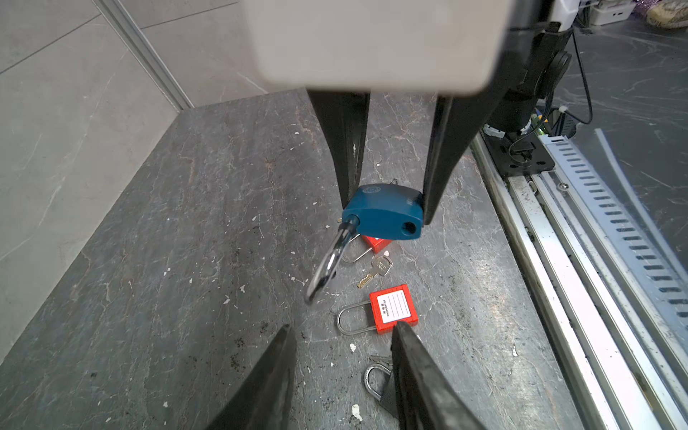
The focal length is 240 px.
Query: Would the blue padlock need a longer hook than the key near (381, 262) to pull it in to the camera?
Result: no
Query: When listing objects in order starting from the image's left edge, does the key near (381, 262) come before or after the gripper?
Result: after
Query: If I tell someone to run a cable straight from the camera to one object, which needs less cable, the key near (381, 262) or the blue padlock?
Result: the blue padlock
